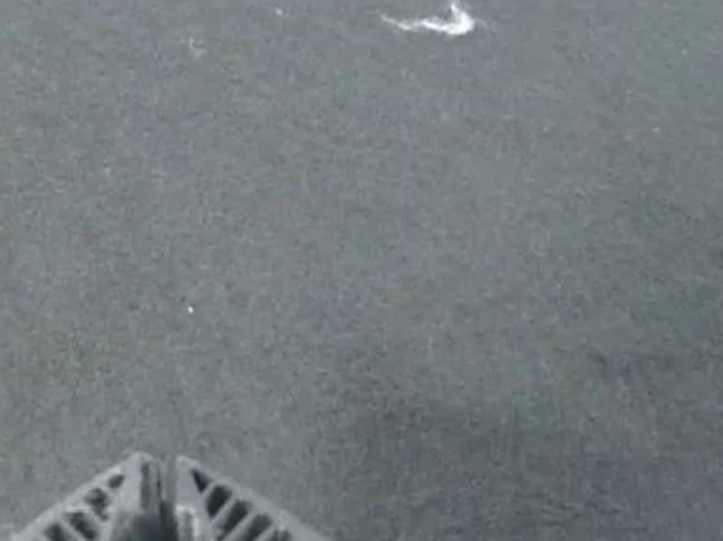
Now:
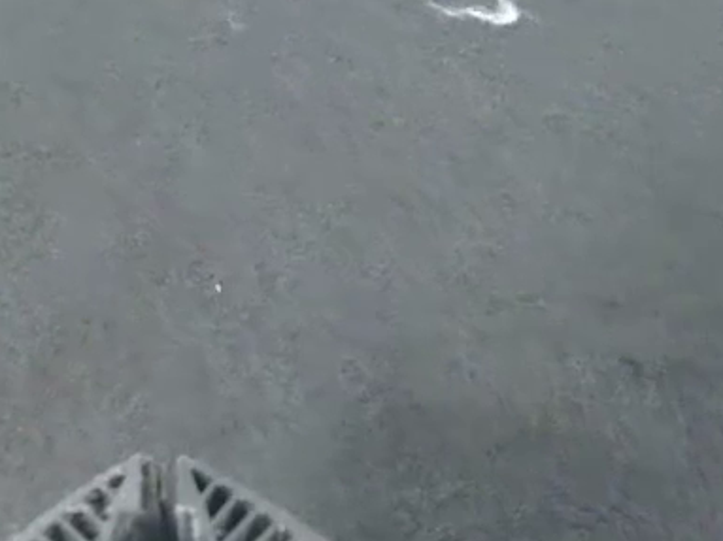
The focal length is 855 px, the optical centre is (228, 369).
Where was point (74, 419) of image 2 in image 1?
[54, 446]
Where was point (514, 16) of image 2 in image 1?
[468, 25]
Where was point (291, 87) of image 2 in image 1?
[253, 108]
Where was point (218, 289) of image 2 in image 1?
[190, 311]
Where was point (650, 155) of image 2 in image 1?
[607, 153]
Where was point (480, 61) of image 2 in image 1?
[436, 71]
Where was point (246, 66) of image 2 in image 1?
[208, 91]
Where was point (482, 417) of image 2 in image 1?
[454, 421]
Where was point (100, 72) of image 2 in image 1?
[66, 105]
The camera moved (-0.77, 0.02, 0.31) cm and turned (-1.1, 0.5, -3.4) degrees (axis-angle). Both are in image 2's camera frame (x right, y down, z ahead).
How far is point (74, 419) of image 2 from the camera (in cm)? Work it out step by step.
Same point in image 1: (54, 446)
Lens distortion: small
Corrected for the turn = (54, 446) rotated by (1.1, -0.5, 3.4) degrees = (43, 419)
Disparity in x = 43 − 74 = -31 px
Pixels from centre = 43 − 228 = -185 px
Depth = (focal length × move right − pixels from centre × move ahead) / disparity = (855 × (-0.77) − (-185) × 0.31) / (-31) = (-658.35 − (-57.35)) / (-31) = -601 / (-31) = 19.4 cm
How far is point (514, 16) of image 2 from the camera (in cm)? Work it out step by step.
Same point in image 1: (468, 25)
Lens distortion: small
Corrected for the turn = (468, 25) rotated by (1.1, -0.5, 3.4) degrees = (482, 21)
Disparity in x = 482 − 514 = -32 px
Pixels from centre = 482 − 228 = 254 px
Depth = (focal length × move right − pixels from centre × move ahead) / disparity = (855 × (-0.77) − 254 × 0.31) / (-32) = (-658.35 − 78.74) / (-32) = -737.09 / (-32) = 23.0 cm
